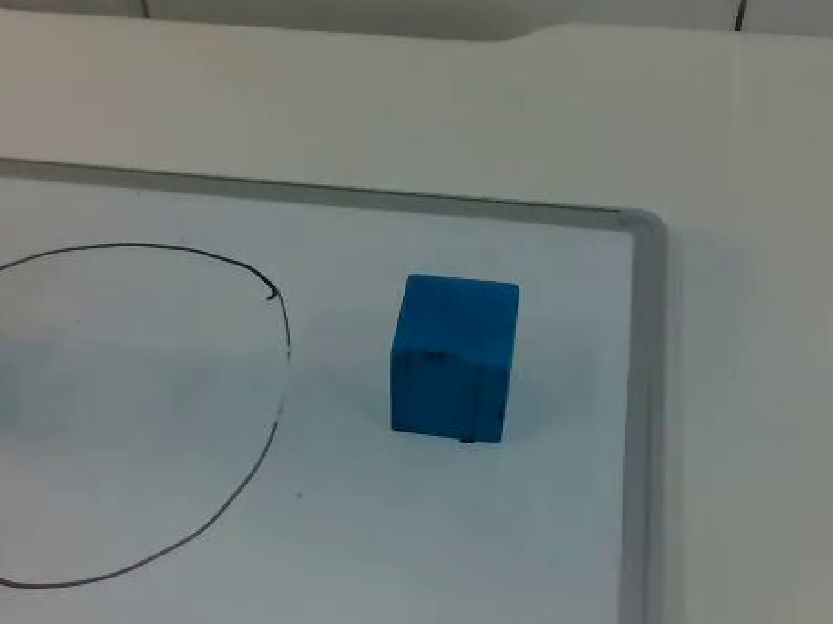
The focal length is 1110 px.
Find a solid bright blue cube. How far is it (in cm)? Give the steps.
Pixel: (456, 323)
Endpoints: (443, 434), (460, 280)
Apparent span = √((460 − 443)² + (434 − 280)²) = 155 px
Physical span ≈ 6.7 cm
Distance from the camera = focal length × physical span / apparent span = 1110 × 6.7 / 155 = 48.0 cm
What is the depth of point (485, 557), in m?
0.449
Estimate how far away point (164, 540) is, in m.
0.456
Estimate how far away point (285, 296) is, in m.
0.552
